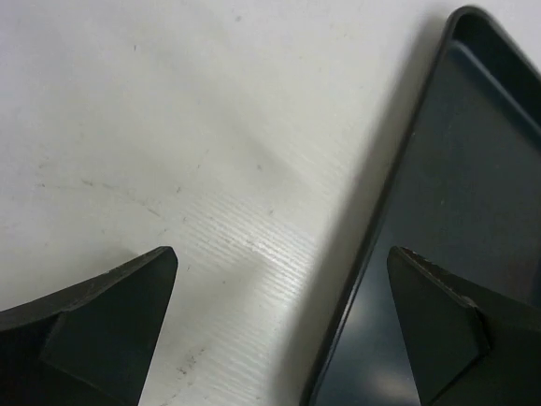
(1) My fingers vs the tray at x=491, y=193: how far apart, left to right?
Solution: From here, 16.9 cm right.
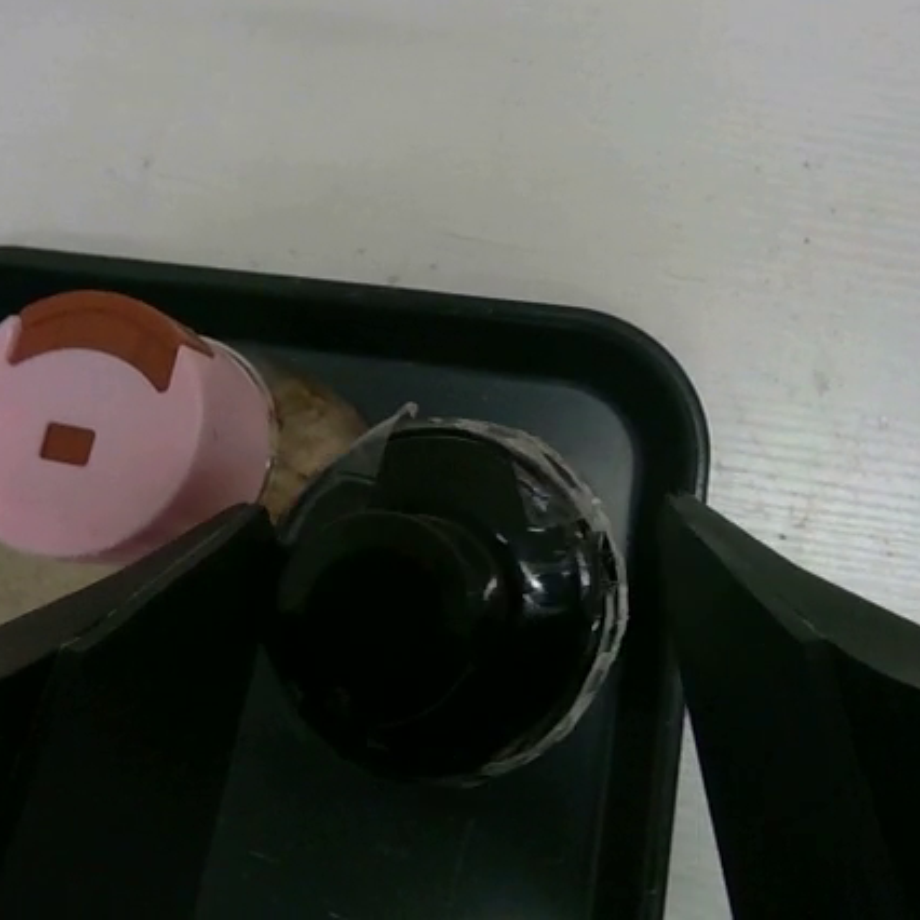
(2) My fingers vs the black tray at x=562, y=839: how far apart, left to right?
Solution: From here, 2.3 cm right.
